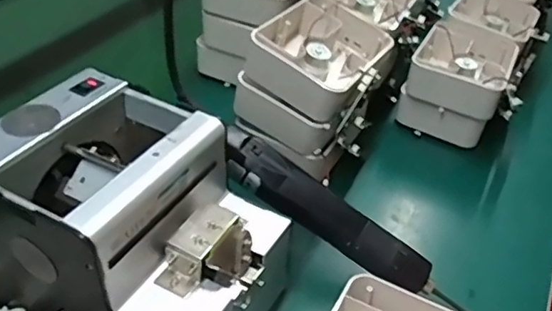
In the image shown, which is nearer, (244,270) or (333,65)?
(244,270)

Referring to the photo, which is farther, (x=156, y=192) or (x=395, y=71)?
(x=395, y=71)

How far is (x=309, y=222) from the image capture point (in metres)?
0.432

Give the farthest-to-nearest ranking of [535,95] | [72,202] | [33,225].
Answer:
[535,95] > [72,202] > [33,225]

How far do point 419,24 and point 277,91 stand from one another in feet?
0.625

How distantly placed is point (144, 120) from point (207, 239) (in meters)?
0.112

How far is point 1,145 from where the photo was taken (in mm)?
347

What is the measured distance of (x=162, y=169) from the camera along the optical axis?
1.126 ft

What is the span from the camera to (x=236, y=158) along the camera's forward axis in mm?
429

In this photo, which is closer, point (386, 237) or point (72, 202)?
point (72, 202)

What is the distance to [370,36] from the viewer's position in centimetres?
54.9

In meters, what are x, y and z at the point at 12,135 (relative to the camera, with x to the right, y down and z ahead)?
(-0.161, -0.012, 0.353)

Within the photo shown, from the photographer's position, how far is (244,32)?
615 millimetres

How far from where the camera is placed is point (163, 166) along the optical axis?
0.344 m

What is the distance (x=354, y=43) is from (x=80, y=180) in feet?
1.035

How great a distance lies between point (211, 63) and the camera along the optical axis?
0.661 meters

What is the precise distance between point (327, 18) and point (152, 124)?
0.725 feet

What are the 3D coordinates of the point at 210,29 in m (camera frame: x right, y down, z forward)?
(-0.073, -0.142, 0.631)

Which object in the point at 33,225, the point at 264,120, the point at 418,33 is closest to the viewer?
the point at 33,225

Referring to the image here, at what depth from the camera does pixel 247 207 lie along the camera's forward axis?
0.404 metres

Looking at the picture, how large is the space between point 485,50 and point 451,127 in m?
0.124

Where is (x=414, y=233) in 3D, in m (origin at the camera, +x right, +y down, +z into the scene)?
(0.129, 0.073, 0.510)

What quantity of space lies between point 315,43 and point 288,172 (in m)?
0.139
